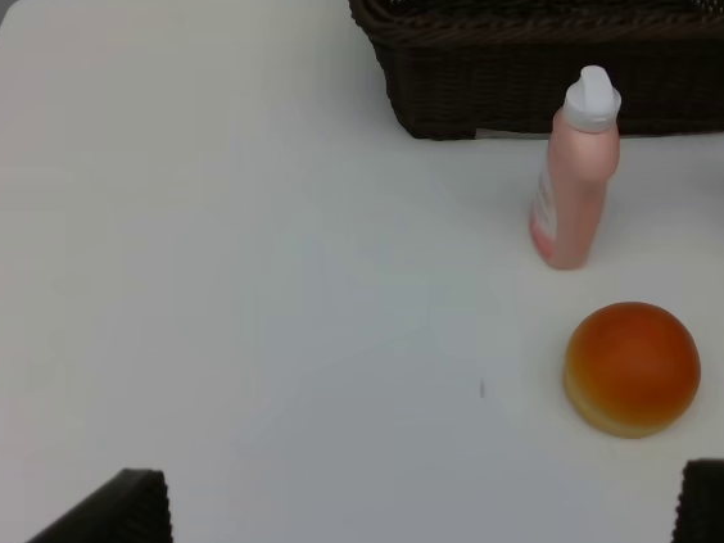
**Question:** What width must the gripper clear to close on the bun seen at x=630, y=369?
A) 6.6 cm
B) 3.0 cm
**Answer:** A)

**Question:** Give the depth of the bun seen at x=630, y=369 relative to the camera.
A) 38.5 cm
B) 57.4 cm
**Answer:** A)

